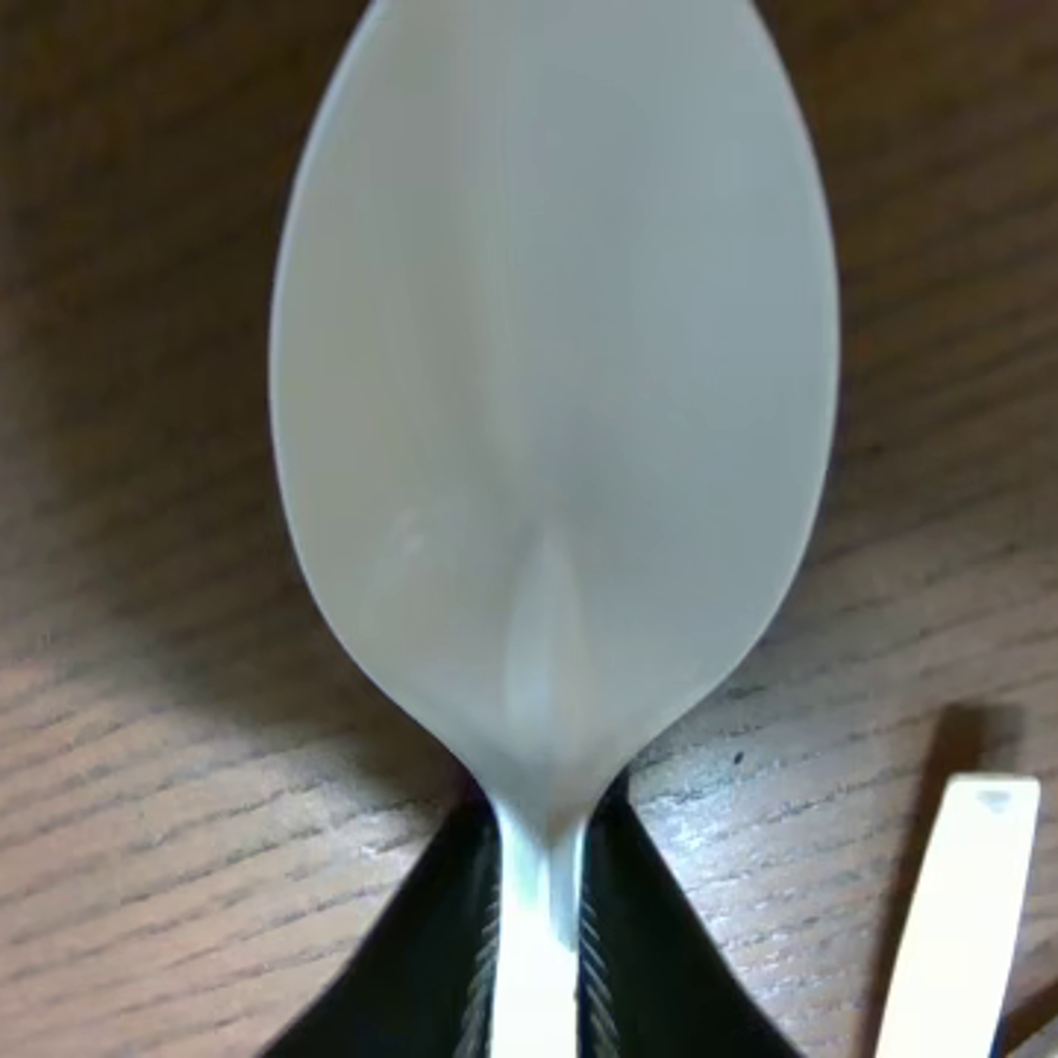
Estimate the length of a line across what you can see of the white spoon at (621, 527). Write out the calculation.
Actual size: about 4.3 cm
Opposite edges: (292, 527), (809, 527)
Size in the image = 809 - 292 = 517 px
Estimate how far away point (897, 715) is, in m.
0.089
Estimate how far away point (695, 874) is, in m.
0.098
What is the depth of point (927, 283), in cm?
7.0
